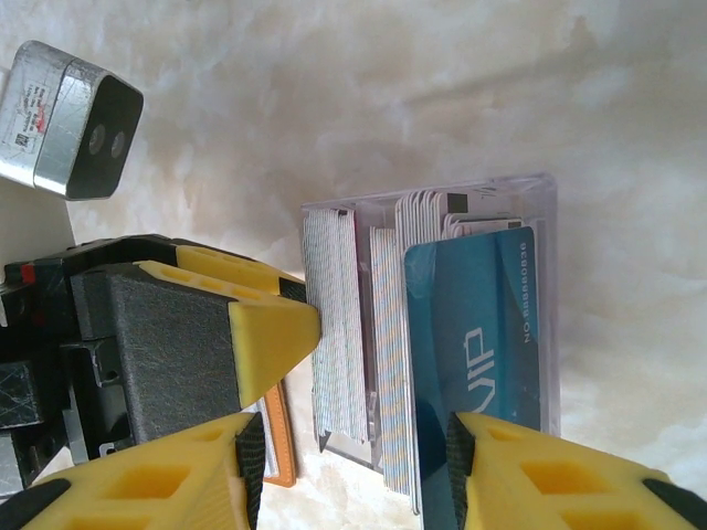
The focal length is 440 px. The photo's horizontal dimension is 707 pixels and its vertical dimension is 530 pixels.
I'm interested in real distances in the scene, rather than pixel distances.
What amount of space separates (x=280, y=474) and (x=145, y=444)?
20.5cm

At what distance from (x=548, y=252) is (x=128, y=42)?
1.025ft

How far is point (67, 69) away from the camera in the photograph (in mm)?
127

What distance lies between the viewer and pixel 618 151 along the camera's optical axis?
153 millimetres

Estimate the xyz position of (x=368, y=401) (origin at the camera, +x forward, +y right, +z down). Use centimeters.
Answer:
(15.5, 0.5, 4.7)

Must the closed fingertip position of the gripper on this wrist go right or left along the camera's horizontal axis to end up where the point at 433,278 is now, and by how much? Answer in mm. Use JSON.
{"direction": "right", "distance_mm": 18}

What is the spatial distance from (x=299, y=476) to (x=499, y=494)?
0.723ft

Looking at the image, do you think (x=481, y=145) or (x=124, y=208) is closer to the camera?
(x=481, y=145)

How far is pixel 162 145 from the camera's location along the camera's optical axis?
29.5 centimetres

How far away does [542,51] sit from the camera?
6.39 inches

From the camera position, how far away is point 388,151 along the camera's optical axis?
0.664 ft

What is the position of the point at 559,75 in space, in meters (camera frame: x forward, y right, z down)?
(0.160, 0.077, -0.072)

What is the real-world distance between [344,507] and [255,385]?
0.472 feet

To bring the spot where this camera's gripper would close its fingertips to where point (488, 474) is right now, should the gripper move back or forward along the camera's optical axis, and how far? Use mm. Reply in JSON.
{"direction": "back", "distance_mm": 24}

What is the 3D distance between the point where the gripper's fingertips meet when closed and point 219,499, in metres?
0.03

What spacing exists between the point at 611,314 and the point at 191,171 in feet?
0.81

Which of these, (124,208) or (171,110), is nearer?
(171,110)

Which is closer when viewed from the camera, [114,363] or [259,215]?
[114,363]

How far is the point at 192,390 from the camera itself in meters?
0.13

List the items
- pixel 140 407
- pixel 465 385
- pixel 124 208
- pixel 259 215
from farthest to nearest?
pixel 124 208, pixel 259 215, pixel 140 407, pixel 465 385

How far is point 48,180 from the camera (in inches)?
5.12

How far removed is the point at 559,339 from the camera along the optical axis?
0.560ft

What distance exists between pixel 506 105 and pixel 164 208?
0.23 meters

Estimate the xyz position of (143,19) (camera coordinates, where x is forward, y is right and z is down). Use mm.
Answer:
(292, -143, -170)

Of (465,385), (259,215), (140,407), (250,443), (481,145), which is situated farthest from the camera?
(259,215)

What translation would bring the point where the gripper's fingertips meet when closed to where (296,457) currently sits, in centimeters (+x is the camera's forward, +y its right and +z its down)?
(16.4, -3.5, 7.6)

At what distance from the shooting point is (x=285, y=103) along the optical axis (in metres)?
0.23
